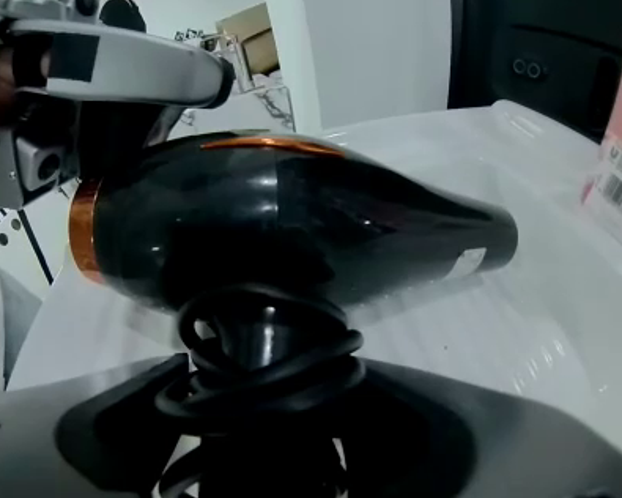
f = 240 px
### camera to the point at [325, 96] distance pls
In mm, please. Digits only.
308

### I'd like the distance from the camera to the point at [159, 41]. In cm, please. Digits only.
6.0

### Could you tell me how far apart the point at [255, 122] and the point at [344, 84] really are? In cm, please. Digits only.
22.3

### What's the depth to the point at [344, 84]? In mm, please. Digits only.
303

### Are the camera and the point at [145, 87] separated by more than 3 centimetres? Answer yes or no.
Yes

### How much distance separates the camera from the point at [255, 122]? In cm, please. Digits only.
45.2

